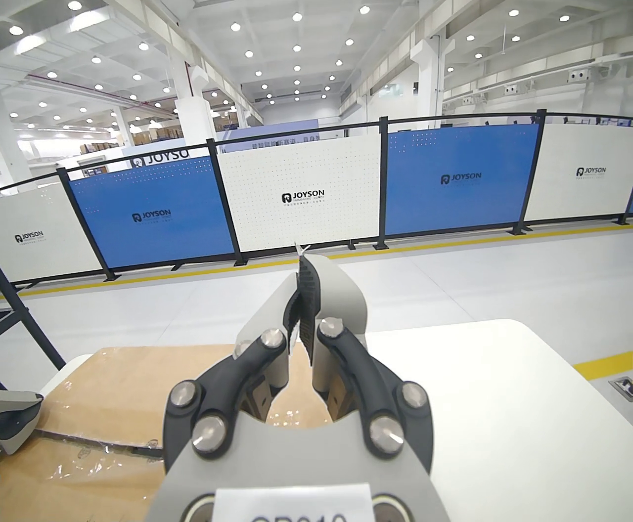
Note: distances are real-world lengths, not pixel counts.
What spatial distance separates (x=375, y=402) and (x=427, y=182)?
2511 millimetres

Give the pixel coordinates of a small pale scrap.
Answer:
(300, 248)

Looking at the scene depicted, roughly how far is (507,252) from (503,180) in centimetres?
72.0

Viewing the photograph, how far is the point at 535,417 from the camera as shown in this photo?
311 millimetres

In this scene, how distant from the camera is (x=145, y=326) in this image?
1.733 meters

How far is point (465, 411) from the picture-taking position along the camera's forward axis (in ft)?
1.108

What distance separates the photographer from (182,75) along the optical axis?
4338 mm

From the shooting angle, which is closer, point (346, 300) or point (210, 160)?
point (346, 300)

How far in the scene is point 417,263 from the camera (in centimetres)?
209.2

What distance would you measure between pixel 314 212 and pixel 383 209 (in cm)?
66.5

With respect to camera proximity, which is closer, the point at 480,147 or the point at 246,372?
the point at 246,372

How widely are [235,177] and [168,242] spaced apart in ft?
3.233

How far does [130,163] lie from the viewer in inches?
81.45

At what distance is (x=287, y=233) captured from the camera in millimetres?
2344

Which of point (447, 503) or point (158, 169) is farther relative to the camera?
point (158, 169)

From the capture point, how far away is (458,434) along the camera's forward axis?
0.313 metres

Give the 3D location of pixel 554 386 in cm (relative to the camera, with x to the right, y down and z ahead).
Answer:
(38.0, 19.9, 34.3)

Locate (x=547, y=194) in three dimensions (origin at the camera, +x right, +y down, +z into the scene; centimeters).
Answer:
(240.5, -63.9, 226.9)
